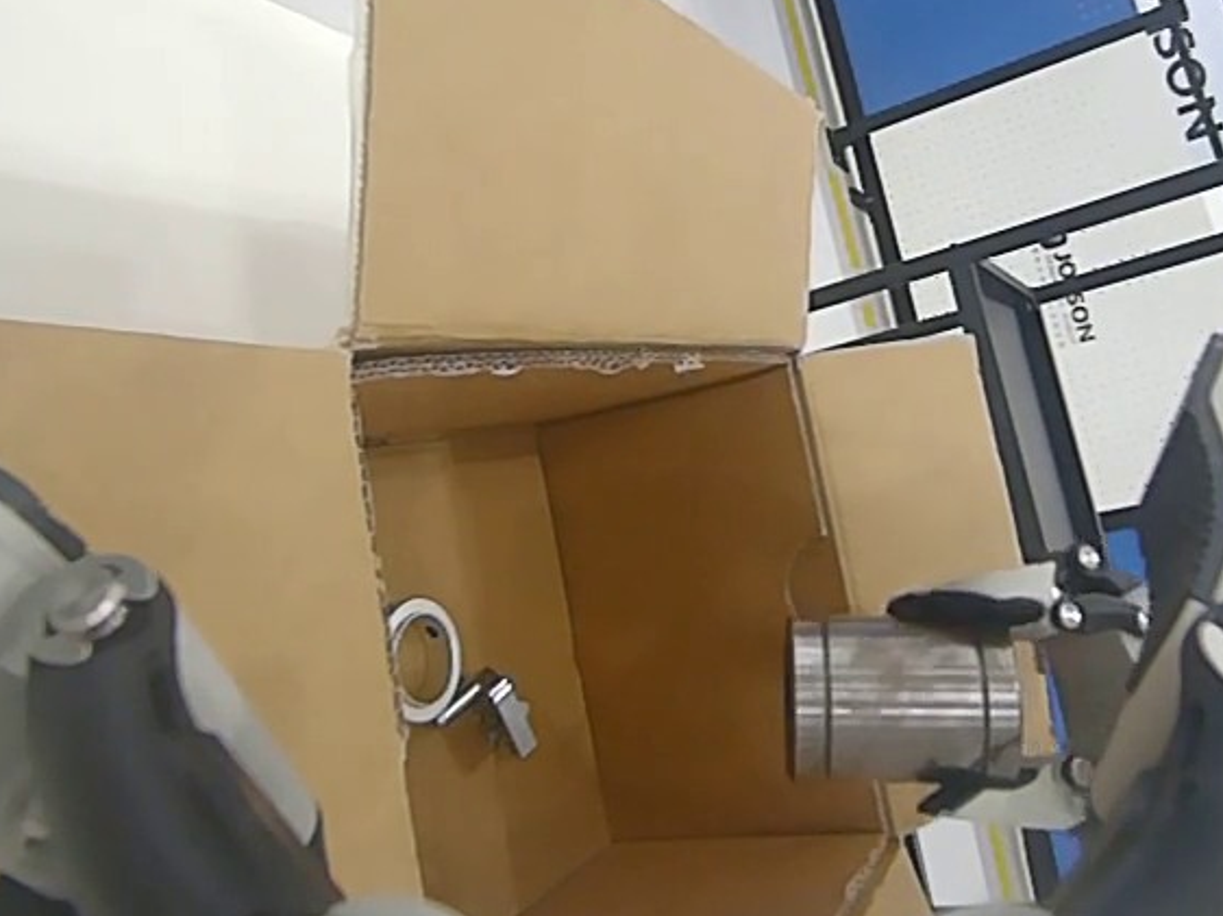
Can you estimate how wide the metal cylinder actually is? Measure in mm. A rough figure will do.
47
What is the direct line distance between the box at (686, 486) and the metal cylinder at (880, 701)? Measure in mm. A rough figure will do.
225
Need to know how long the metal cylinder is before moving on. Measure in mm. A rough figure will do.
71
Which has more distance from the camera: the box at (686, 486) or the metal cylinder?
box
